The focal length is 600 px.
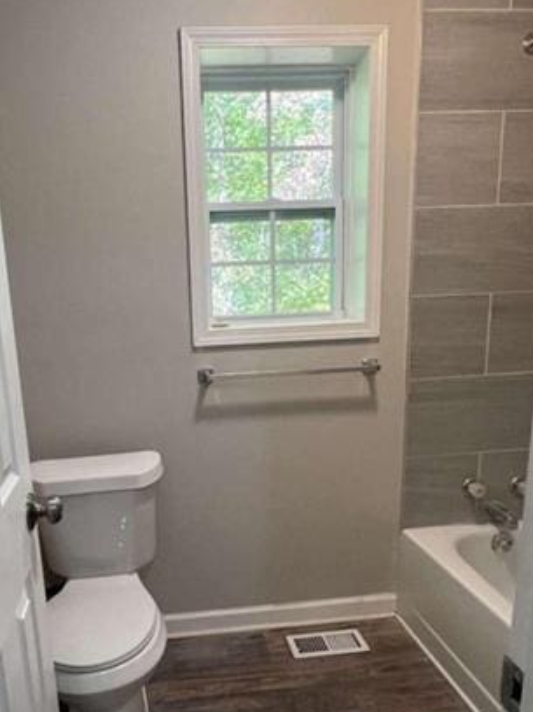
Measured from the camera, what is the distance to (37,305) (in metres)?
1.98

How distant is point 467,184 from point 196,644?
1909mm

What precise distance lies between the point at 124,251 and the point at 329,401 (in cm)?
90

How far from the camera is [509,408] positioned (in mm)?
2388

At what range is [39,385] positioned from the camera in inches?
78.7

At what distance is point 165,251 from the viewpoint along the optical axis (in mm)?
2062

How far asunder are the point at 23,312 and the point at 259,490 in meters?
1.05

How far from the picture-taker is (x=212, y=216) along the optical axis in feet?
7.44

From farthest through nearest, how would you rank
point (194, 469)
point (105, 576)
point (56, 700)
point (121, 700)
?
point (194, 469) → point (105, 576) → point (121, 700) → point (56, 700)

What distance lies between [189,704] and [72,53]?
6.88 ft

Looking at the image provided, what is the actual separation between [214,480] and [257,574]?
0.42 m

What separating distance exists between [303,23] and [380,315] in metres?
0.97

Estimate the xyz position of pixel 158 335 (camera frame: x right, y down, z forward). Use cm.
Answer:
(-38, -6, 208)

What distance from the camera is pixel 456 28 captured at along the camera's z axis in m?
2.18

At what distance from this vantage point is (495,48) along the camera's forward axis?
7.27 ft

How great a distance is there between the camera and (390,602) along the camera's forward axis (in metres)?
2.40

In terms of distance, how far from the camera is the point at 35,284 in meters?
1.97

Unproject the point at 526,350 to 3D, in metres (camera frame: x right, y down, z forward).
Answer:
(0.95, 0.00, 2.38)

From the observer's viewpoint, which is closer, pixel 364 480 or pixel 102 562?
pixel 102 562

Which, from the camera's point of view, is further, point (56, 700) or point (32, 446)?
point (32, 446)

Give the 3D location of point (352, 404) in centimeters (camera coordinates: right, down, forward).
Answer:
(30, 19, 228)

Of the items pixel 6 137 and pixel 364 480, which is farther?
pixel 364 480

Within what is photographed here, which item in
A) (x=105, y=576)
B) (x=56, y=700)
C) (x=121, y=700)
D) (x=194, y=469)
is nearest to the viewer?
(x=56, y=700)
